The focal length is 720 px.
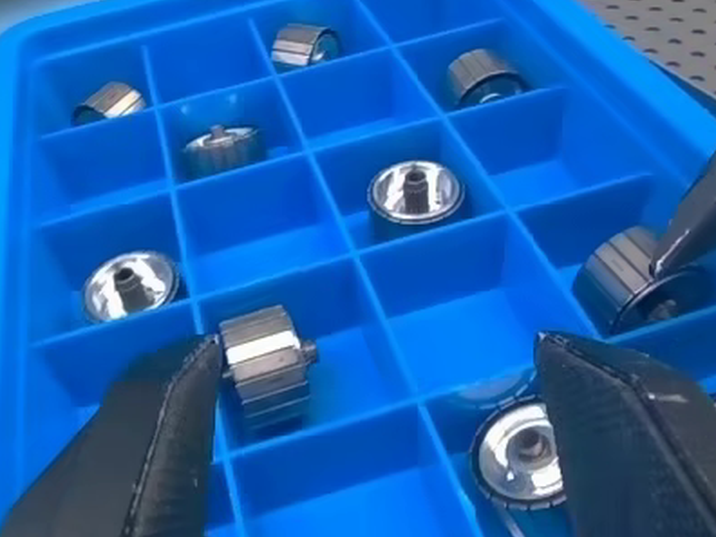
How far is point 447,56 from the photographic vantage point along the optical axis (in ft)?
1.00

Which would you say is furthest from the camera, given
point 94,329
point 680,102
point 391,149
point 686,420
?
point 391,149

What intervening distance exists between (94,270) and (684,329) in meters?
0.19

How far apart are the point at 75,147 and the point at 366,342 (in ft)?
0.47

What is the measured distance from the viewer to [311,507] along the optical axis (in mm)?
194

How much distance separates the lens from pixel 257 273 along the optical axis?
255mm

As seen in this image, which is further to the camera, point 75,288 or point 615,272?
point 75,288

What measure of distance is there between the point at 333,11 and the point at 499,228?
0.16 metres

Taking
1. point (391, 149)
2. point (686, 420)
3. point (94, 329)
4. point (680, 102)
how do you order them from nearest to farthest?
point (686, 420)
point (94, 329)
point (680, 102)
point (391, 149)

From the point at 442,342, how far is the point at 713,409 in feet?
0.51

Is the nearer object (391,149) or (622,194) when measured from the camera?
(622,194)

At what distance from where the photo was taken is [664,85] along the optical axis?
23.3 cm

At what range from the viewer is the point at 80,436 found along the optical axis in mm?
69

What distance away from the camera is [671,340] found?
0.643 feet

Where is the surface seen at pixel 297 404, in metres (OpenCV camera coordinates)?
(-0.018, 0.039, 0.201)

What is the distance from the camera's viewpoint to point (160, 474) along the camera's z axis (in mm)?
67

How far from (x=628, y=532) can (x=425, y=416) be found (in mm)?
103

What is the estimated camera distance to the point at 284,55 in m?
0.31

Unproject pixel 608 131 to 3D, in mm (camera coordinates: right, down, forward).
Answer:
(84, -47, 249)

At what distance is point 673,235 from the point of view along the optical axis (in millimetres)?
179

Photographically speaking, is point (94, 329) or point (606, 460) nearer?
point (606, 460)

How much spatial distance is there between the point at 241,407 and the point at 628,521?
0.444ft

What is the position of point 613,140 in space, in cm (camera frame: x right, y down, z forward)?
(8.6, -4.3, 24.7)
